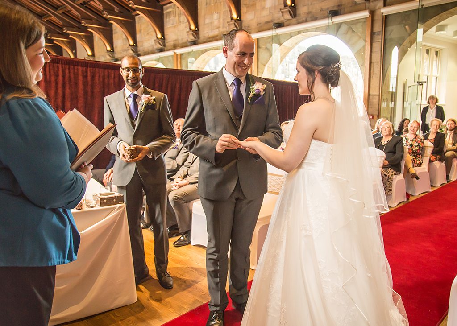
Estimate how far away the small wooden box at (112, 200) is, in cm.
247.9
